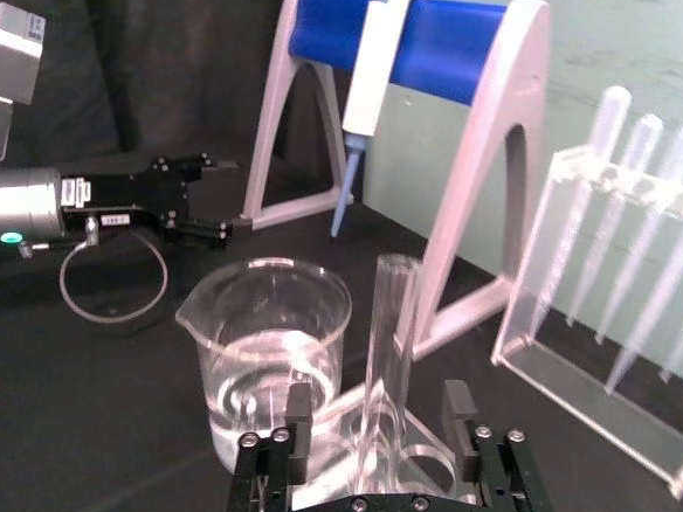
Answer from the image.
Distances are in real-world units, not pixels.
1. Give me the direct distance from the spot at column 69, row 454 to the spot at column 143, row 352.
approx. 10.0 centimetres
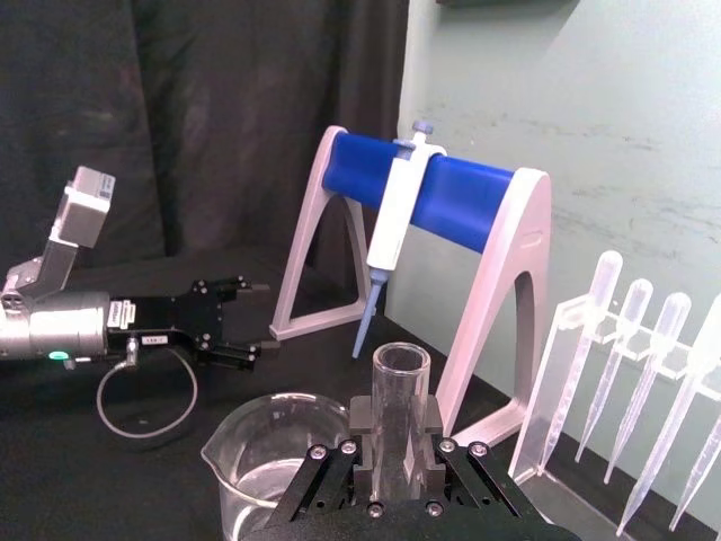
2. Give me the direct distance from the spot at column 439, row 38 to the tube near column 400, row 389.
approx. 86.5 centimetres
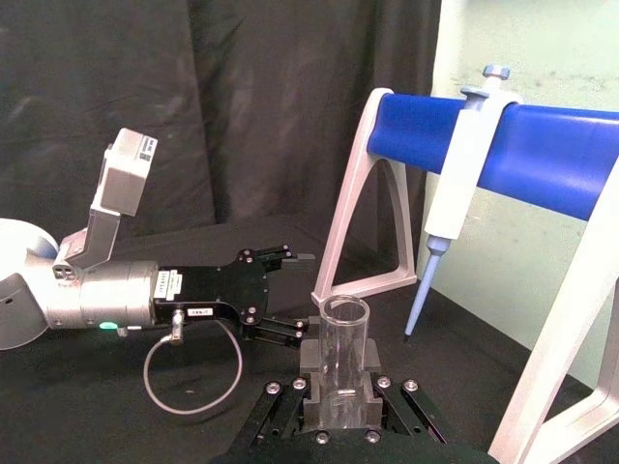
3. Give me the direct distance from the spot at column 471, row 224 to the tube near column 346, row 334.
approx. 77.4 centimetres
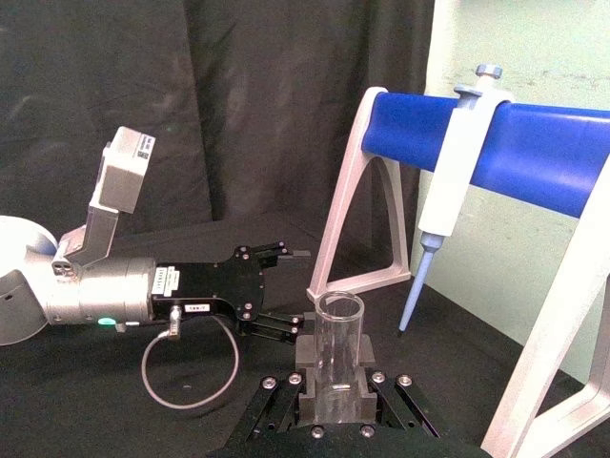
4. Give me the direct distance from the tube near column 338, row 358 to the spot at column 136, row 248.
approx. 60.0 centimetres
